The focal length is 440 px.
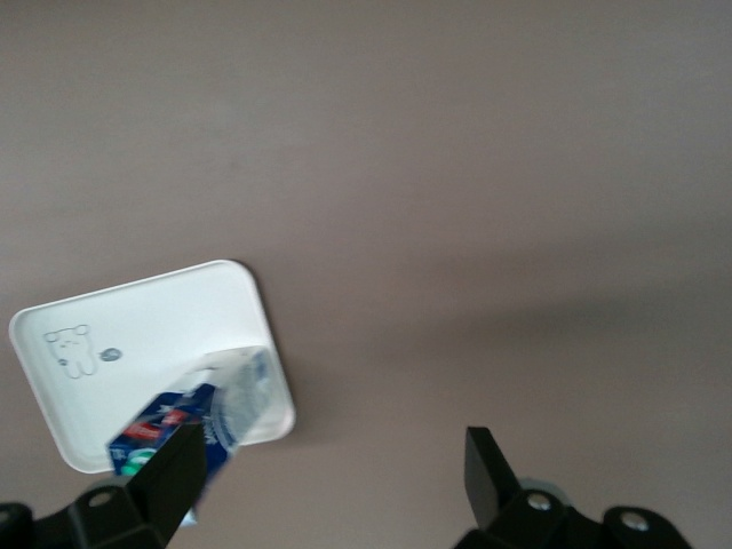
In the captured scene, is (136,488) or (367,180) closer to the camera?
(136,488)

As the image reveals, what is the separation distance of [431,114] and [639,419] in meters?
0.403

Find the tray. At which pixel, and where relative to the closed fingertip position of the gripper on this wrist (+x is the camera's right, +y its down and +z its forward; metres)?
[136, 333], offset (-0.264, 0.008, 0.357)

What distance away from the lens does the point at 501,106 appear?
437 mm

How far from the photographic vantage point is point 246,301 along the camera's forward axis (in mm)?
496

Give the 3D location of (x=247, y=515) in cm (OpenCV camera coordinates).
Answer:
(-15.4, 30.5, 56.0)

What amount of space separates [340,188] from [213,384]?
23.3 centimetres

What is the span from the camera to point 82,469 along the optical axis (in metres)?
0.558

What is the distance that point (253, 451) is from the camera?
1.773ft

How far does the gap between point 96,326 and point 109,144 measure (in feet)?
0.697

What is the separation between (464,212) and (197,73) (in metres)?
0.313

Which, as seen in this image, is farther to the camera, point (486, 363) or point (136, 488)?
point (486, 363)

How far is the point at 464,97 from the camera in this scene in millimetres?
438

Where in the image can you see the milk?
[195,416]

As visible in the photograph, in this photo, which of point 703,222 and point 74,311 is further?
point 74,311

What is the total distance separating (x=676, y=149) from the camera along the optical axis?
43.0 cm

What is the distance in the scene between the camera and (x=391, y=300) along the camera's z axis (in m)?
0.486

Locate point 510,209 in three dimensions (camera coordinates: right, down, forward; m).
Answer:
(0.146, -0.068, 0.456)

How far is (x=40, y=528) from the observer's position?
0.337 feet
